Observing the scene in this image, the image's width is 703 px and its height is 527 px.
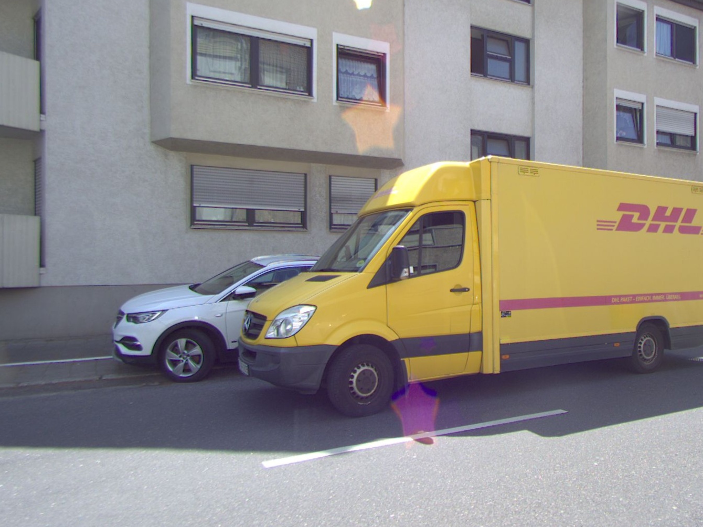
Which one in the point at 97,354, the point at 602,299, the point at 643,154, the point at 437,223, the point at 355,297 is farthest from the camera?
the point at 643,154

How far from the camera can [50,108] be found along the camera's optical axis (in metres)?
10.4

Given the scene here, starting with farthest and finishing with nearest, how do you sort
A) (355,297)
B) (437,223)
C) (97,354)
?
(97,354), (437,223), (355,297)

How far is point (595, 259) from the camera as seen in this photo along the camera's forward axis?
636 centimetres

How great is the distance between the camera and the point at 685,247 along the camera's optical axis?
23.2 ft

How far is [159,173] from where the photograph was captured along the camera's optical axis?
36.2ft

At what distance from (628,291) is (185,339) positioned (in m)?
5.97

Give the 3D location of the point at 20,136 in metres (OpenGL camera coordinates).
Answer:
(-6.37, 2.39, -10.91)

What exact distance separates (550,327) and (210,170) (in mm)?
8047

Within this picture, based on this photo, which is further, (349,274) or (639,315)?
(639,315)

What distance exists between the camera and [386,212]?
5.76 meters

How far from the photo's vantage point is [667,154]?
50.3ft

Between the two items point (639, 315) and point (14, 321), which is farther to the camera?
point (14, 321)

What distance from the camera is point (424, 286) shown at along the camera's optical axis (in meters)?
5.47

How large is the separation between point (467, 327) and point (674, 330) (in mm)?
3601

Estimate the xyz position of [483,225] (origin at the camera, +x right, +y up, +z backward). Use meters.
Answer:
(1.51, 0.41, -5.71)

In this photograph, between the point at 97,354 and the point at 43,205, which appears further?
the point at 43,205

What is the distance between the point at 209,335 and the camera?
753 cm

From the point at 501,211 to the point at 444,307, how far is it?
50.5 inches

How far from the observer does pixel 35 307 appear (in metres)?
10.4

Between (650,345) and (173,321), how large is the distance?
6.55m

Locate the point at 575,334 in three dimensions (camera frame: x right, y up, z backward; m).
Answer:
(2.80, -0.86, -6.17)

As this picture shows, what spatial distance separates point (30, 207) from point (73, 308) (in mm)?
2319
